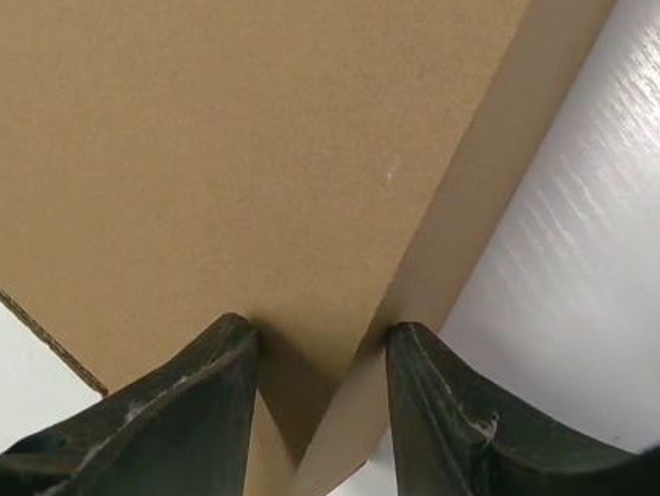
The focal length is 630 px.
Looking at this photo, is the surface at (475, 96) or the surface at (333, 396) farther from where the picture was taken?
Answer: The surface at (333, 396).
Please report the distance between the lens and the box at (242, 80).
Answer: 148mm.
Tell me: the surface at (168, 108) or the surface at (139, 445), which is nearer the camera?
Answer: The surface at (139, 445).
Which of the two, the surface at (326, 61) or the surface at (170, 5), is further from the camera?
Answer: The surface at (170, 5).
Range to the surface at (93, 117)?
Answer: 174mm.
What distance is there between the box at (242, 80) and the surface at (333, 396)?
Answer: 76mm.
